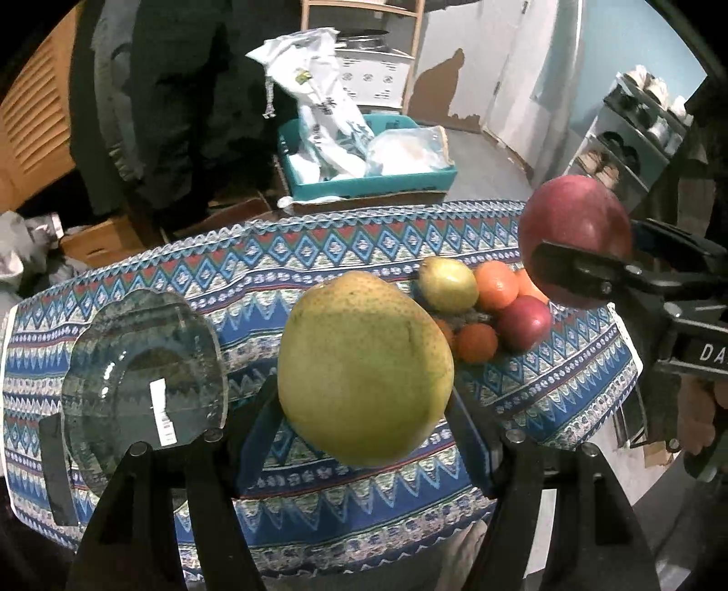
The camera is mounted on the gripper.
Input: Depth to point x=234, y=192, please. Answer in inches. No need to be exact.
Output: 28 in.
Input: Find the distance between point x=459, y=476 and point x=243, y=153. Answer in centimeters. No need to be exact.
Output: 66 cm.
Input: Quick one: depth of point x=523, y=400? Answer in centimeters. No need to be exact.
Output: 28 cm.
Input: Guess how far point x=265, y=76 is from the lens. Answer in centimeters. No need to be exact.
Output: 35 cm.
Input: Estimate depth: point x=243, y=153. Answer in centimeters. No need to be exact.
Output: 49 cm.
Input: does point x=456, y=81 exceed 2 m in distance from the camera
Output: No.
